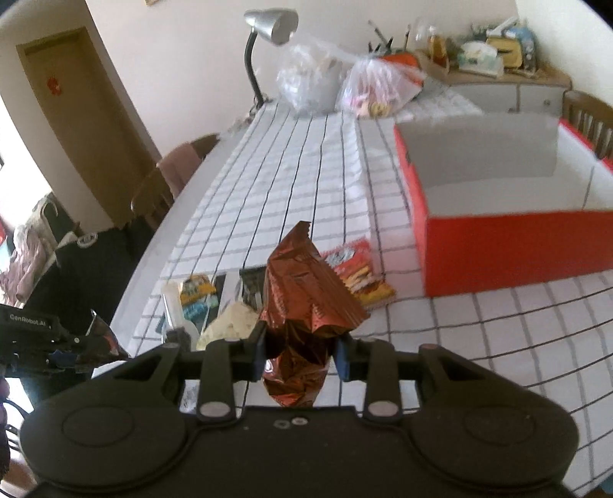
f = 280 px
- Camera distance of the spot at pixel (99,133), in mm?
- 1795 millimeters
- Find the depth of the spot at pixel (215,95). Use mm.
- 1041 millimeters
- Not the pixel distance, the real one: how far is the spot at pixel (109,136) from the spot at pixel (99,133), in mm?
- 118 millimeters
- What distance separates the spot at pixel (95,192) from the camera, in mm?
- 1774 millimeters
